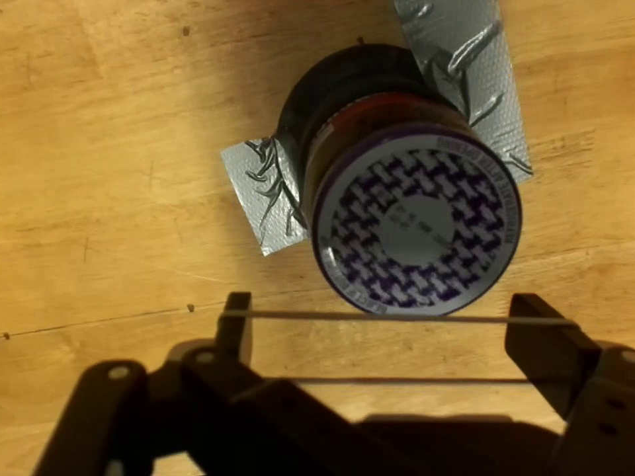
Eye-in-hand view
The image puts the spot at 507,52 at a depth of 26 cm.
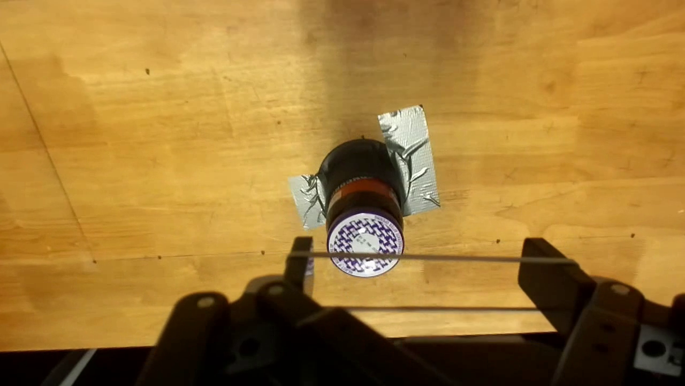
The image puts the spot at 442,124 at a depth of 42 cm.
